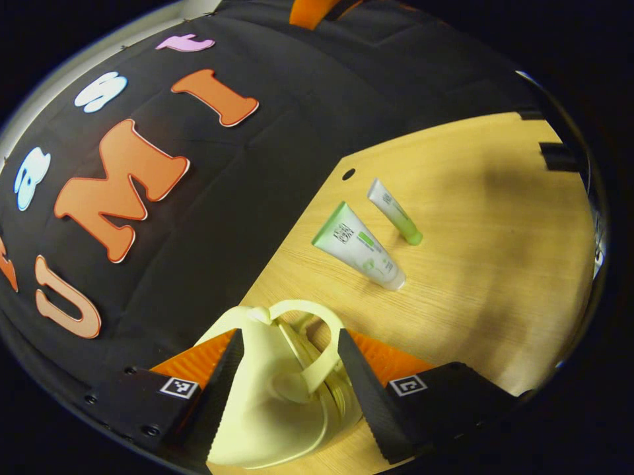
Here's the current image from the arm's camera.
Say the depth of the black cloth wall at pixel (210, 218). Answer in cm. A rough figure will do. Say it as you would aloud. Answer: fifty-six centimetres
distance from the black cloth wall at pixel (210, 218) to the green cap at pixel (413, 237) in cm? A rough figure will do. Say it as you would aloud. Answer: fifty-three centimetres
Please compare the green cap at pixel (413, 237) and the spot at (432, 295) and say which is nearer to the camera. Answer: the spot at (432, 295)
